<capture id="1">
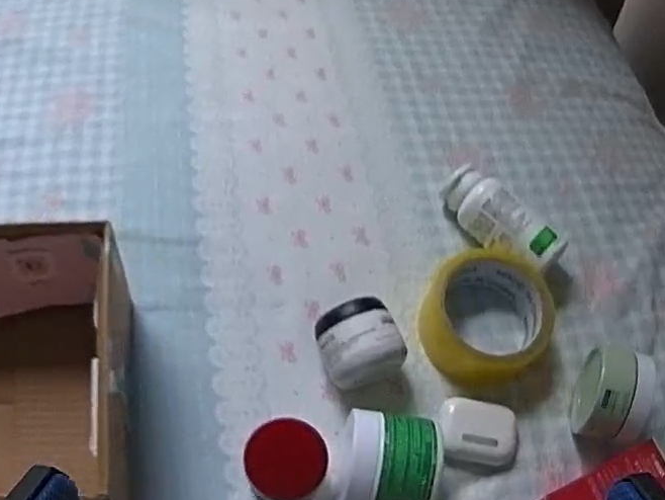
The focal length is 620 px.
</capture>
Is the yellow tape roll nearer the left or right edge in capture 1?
Right
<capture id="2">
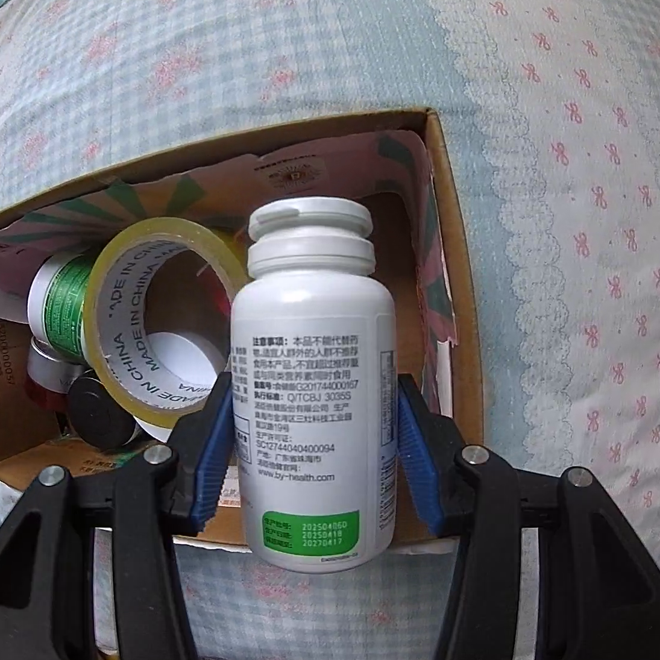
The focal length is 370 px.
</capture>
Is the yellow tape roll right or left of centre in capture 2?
Left
